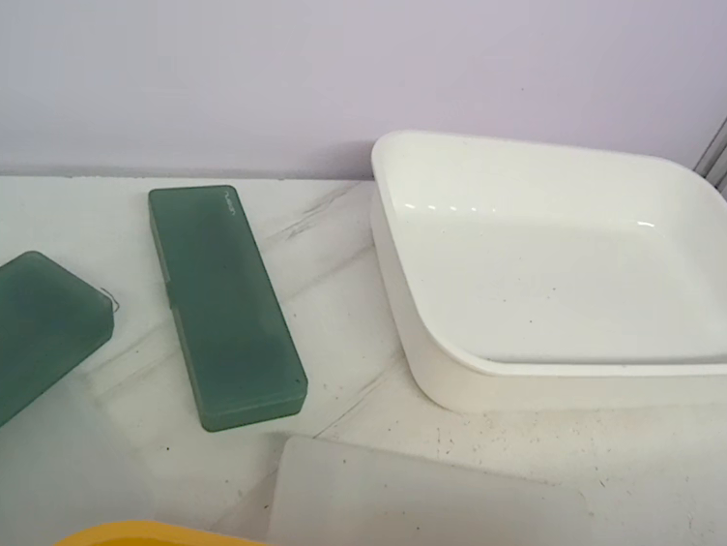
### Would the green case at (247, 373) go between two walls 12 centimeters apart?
Yes.

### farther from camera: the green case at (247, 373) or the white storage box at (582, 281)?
The white storage box.

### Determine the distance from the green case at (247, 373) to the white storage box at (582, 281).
My estimate is 33.1 centimeters.

